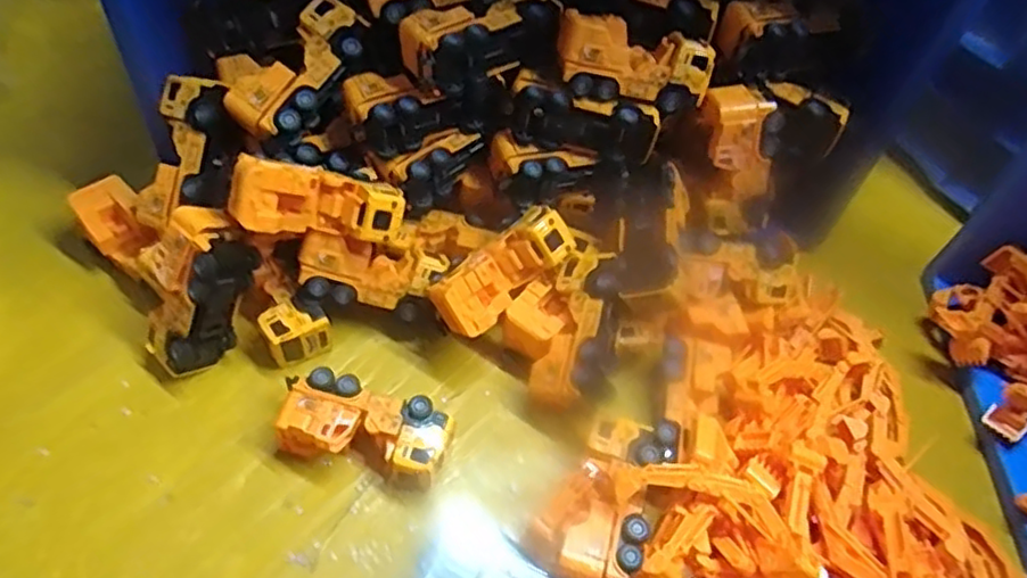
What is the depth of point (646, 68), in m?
0.44
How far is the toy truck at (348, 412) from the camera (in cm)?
43.4
